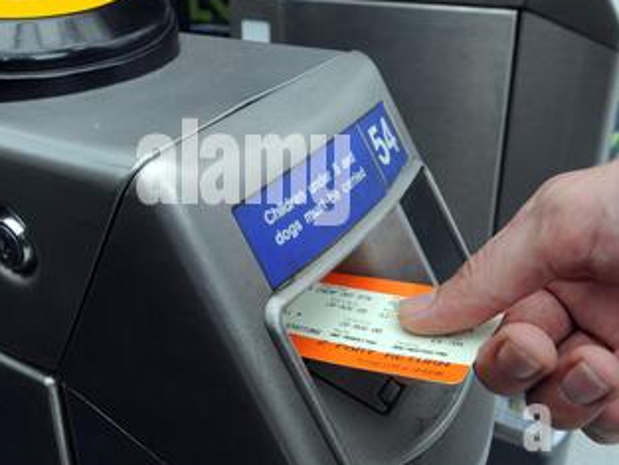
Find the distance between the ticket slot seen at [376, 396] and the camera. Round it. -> 50 cm.
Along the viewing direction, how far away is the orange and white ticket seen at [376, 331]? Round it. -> 47 cm.
